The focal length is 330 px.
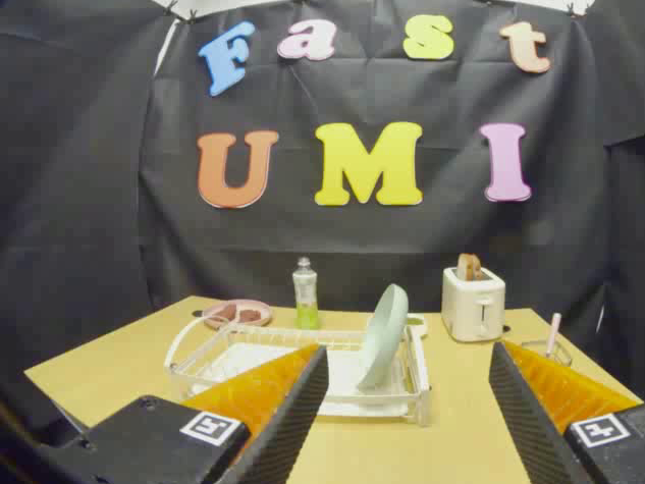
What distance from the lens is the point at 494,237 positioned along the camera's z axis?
37.79 inches

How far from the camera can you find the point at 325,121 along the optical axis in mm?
1035

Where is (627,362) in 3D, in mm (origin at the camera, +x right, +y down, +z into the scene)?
(943, 505, 654)

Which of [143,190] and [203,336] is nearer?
[203,336]

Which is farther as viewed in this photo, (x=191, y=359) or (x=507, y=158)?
(x=507, y=158)

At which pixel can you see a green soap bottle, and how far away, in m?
(306, 294), 0.862 m

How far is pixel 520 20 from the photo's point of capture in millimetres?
828

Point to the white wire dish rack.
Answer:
(214, 350)

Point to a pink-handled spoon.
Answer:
[552,333]

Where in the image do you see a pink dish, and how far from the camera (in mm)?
(236, 313), 940 mm

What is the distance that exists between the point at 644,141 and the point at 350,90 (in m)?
1.00

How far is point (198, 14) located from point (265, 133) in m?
0.90

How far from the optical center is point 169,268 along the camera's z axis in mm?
1194

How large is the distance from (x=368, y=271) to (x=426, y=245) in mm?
212

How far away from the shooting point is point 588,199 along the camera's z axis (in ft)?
2.78

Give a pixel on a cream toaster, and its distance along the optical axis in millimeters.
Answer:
(474,304), 678 millimeters

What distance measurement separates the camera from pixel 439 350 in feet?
2.22

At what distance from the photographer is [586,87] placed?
789 mm

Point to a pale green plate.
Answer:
(383, 334)

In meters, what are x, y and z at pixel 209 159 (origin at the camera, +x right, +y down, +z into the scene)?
(-0.434, -0.328, 1.125)

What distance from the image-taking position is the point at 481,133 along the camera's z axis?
933 mm

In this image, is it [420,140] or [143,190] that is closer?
[420,140]

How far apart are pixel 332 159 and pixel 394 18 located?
683mm
